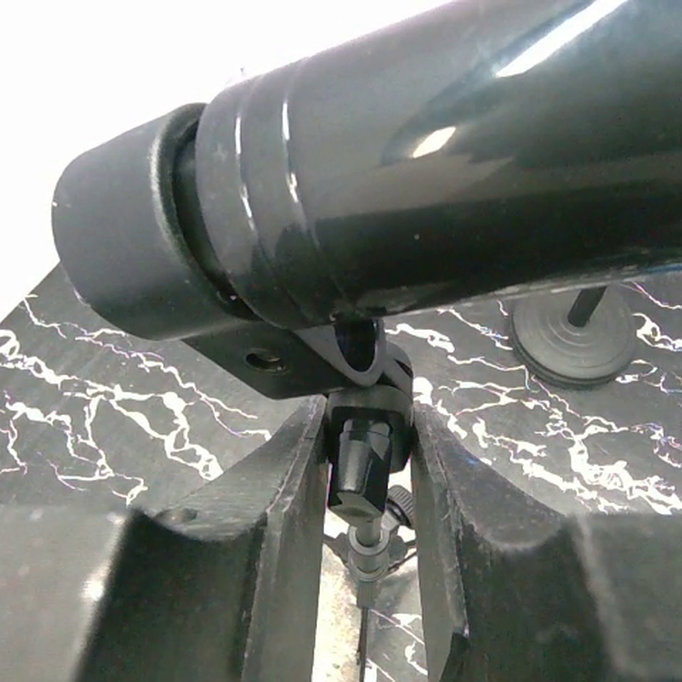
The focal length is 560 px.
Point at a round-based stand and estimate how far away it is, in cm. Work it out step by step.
Pixel: (573, 341)
Endpoints: (514, 347), (635, 331)
Span in pixels = sqrt((635 - 514)**2 + (347 - 331)**2) = 122 px
True span ~ 10.4 cm
Distance from the camera = focal length * true span / span in pixels = 560 * 10.4 / 122 = 47.7 cm
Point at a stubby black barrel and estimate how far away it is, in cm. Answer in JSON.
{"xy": [478, 148], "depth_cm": 5.8}
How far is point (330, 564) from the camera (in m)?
0.39
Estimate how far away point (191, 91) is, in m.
0.61
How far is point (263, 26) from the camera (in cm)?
61.1
